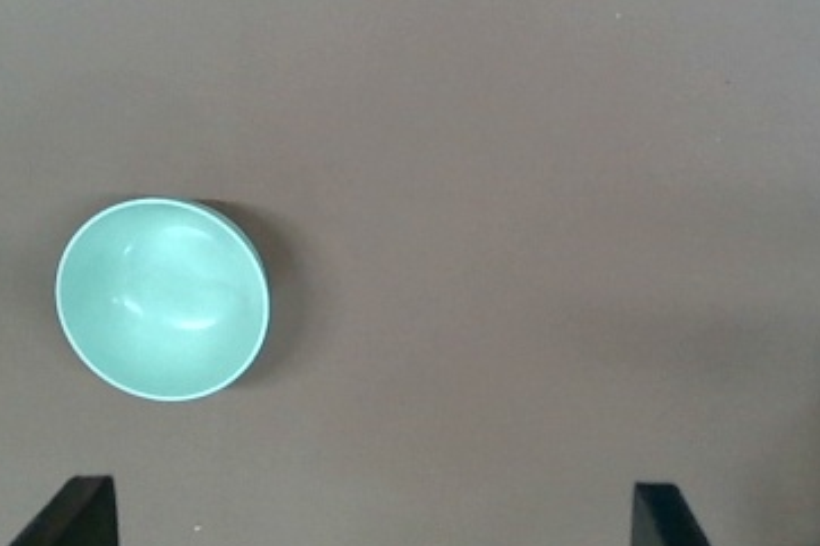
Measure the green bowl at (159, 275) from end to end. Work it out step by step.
True span ~ 13.4 cm
Opposite edges: (57, 300), (268, 300)
Apparent span = 268 - 57 = 211 px
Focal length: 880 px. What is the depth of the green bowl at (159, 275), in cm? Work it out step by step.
Depth = focal length * true span / apparent span = 880 * 13.4 / 211 = 55.9 cm
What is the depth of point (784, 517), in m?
0.640
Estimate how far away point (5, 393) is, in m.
0.622
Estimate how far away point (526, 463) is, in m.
0.631
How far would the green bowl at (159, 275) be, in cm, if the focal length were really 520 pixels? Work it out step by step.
Depth = focal length * true span / apparent span = 520 * 13.4 / 211 = 33.0 cm
